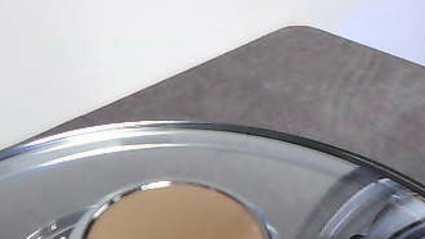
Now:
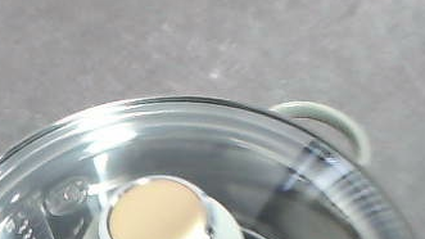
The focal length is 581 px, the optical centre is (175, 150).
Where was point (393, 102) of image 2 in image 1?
hidden
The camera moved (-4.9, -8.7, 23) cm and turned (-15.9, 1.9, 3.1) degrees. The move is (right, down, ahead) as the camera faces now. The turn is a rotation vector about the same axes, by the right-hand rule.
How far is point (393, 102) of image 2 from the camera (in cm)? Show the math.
Match in image 1: hidden, so can't triangulate
Depth by eye ≈ 52.1 cm
